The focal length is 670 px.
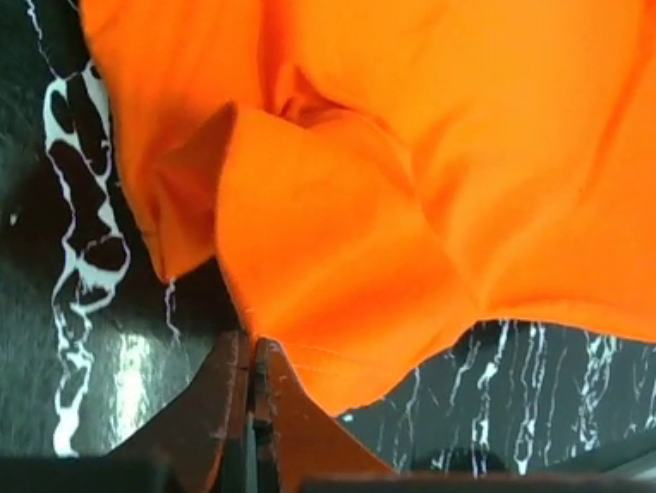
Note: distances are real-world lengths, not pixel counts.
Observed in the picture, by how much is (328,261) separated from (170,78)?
85mm

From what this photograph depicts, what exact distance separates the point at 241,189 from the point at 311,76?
0.252 feet

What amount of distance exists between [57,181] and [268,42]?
0.329 ft

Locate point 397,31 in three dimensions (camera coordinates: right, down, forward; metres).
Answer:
(0.032, -0.100, 0.320)

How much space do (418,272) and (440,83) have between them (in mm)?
119

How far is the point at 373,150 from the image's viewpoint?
0.281 m

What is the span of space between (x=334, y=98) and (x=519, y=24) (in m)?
0.165

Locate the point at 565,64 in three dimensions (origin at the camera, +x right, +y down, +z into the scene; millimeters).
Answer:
(147, -113, 435)

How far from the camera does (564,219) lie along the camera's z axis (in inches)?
17.18

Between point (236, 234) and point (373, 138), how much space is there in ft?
0.317

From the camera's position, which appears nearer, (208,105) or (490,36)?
(208,105)

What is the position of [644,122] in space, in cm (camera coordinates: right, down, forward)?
(22.3, -8.8, 49.9)

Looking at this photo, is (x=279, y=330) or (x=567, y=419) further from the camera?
(x=567, y=419)

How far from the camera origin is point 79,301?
22.0 centimetres

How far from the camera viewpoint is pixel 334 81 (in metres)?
0.287

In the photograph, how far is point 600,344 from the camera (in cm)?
55.7

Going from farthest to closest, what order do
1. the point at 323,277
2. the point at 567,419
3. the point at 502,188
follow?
the point at 567,419, the point at 502,188, the point at 323,277

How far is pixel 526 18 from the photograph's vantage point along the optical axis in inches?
15.71

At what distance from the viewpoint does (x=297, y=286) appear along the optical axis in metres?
0.231

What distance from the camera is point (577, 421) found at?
54.0cm

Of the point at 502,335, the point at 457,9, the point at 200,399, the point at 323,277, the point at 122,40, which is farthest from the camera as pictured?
the point at 502,335

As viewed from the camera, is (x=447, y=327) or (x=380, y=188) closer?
(x=380, y=188)

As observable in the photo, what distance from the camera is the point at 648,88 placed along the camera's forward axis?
0.504 meters
